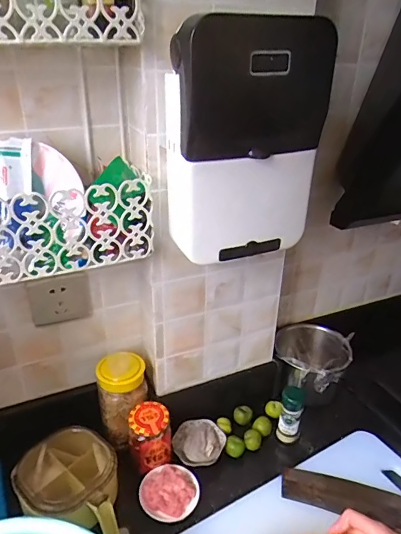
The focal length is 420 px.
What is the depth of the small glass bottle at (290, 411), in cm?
78.2
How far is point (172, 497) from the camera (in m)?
0.668
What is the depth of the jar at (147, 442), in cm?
72.0
